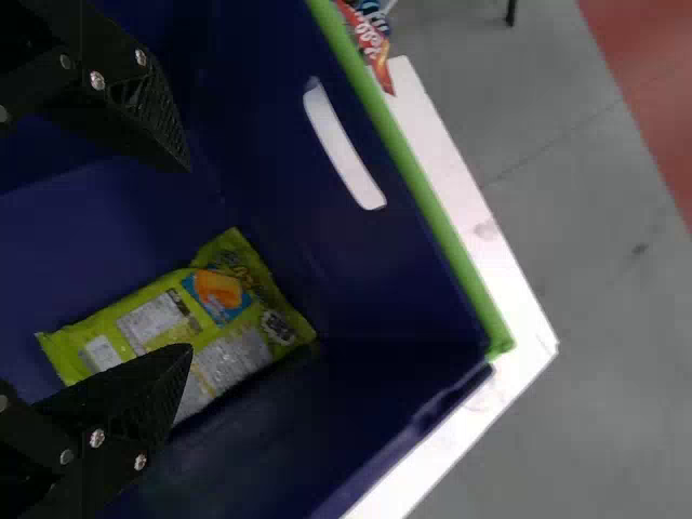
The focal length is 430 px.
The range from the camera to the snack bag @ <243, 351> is 465 millimeters.
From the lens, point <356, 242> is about 370 millimeters away.
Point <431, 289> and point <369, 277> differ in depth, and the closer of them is point <431, 289>.
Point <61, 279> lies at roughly 448 millimeters from the camera.
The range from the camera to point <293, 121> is 363 millimeters.
